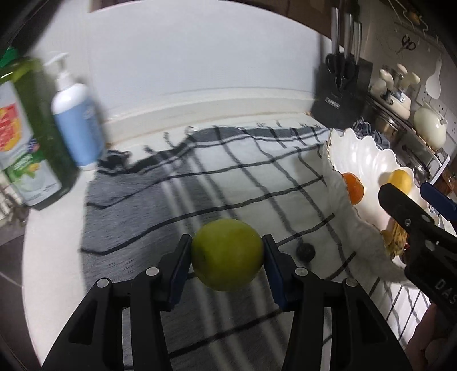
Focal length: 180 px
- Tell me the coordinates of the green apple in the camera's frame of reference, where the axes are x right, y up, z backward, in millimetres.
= (1, -29, -91)
